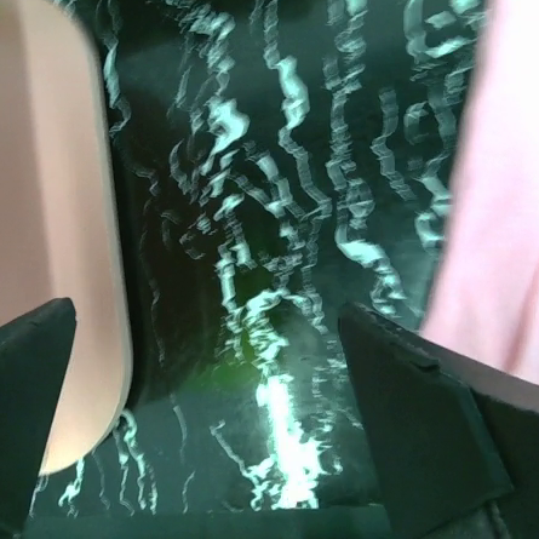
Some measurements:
Which way should I jog the tool to line it up with the pink cloth at (514, 303), left or right? Tell me briefly. The pink cloth at (514, 303)? right.
Looking at this photo, what's the depth of the pink cloth at (514, 303)? A rough figure will do. Answer in a sentence. The depth is 30 cm.
